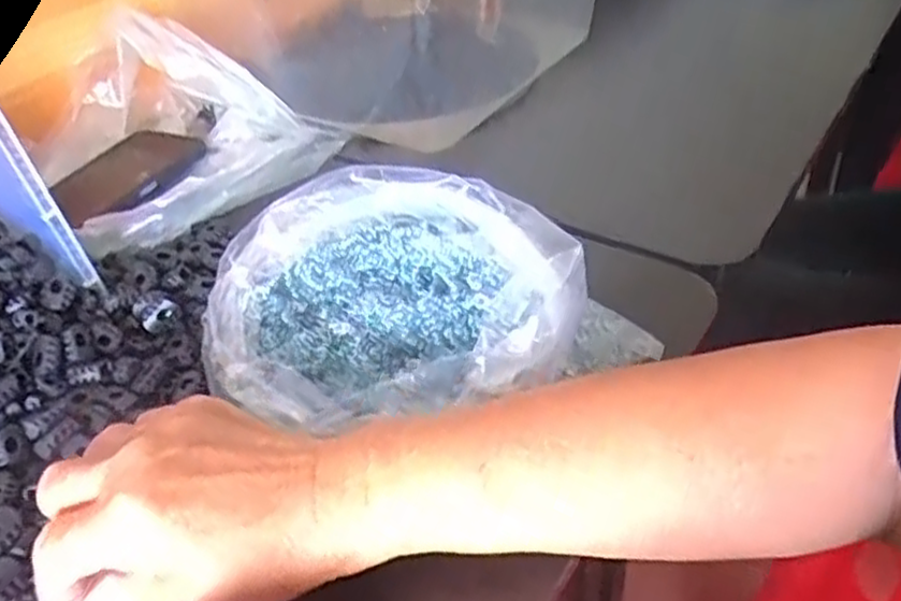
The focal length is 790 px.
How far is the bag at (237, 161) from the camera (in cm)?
57.3
